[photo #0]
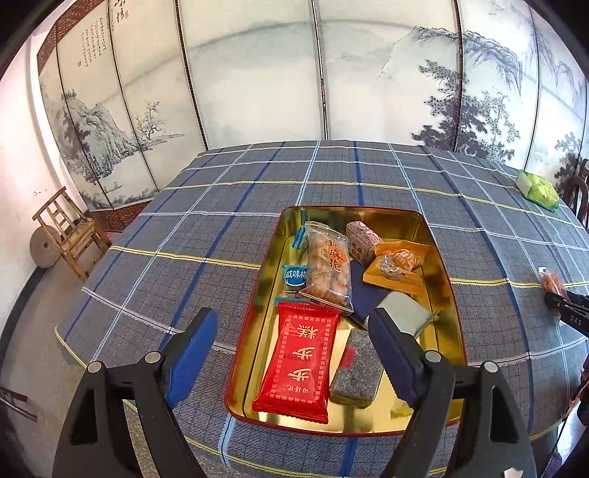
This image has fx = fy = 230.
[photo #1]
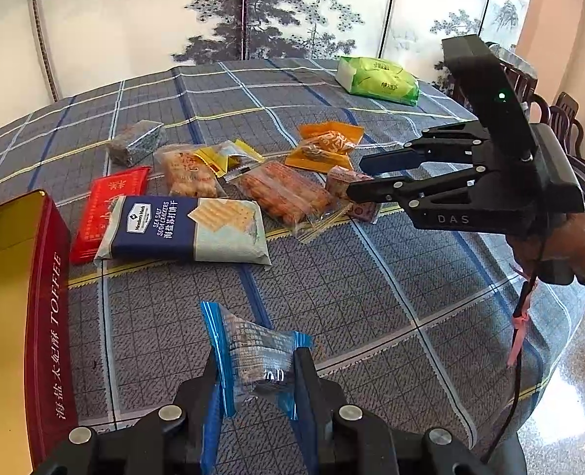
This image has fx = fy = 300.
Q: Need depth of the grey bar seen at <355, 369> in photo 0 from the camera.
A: 6.0 in.
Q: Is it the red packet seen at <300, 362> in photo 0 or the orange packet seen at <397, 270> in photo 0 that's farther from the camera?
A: The orange packet.
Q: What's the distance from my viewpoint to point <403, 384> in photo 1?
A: 6.5 in.
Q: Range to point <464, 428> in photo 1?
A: 5.8 in.
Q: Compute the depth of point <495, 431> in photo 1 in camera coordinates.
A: 5.7 in.
